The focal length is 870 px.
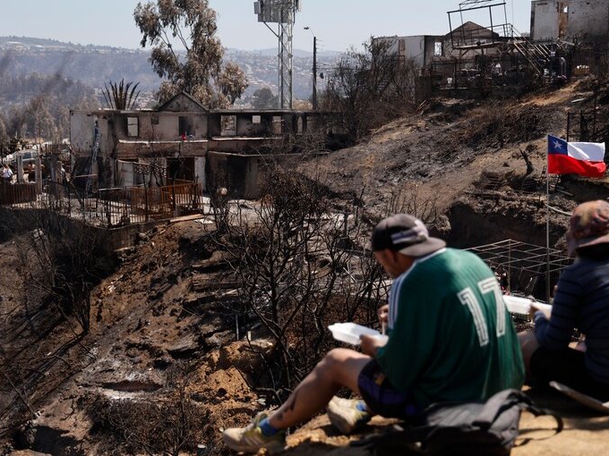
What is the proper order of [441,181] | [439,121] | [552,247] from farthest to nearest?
[439,121] → [441,181] → [552,247]

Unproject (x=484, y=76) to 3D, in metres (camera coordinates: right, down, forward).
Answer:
(8.09, -6.84, 39.11)

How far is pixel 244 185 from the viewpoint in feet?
128

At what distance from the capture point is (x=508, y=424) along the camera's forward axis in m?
3.90

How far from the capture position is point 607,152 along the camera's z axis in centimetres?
2653

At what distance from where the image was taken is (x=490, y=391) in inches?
159

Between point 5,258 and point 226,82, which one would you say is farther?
point 226,82

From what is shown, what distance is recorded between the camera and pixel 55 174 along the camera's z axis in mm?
39348

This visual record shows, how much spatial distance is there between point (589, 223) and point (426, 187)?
25.5 m

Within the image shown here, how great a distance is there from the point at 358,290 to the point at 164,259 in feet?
31.9

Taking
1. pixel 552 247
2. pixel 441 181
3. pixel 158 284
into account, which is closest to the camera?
pixel 552 247

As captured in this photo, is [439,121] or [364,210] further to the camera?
[439,121]

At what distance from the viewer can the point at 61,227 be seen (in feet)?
94.8

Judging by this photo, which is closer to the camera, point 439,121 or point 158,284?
point 158,284

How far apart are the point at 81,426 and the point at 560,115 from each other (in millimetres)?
21066

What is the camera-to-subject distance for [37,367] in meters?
22.7

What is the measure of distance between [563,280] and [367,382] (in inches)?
49.6

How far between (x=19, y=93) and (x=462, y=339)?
11.0ft

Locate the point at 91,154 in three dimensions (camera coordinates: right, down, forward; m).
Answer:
(-9.97, -3.46, 40.40)

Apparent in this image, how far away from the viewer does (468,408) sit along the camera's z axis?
153 inches

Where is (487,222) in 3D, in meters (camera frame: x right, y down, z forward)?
(5.28, -0.17, 25.03)

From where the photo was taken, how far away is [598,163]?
15857mm

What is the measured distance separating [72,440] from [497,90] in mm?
26056
